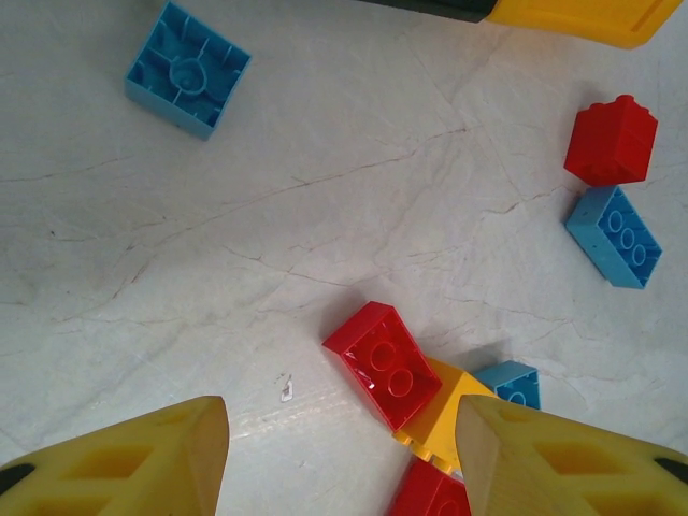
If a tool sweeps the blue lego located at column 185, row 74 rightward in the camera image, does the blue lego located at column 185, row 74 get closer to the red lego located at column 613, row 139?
yes
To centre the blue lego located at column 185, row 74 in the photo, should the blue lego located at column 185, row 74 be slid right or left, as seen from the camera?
right
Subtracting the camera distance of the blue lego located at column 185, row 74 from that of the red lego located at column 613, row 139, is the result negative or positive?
positive
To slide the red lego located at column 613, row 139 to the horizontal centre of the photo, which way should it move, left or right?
left
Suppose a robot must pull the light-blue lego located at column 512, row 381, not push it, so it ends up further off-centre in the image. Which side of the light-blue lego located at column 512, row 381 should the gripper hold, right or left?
right
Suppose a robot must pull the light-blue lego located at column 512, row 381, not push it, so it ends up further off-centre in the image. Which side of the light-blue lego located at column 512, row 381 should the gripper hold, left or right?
right
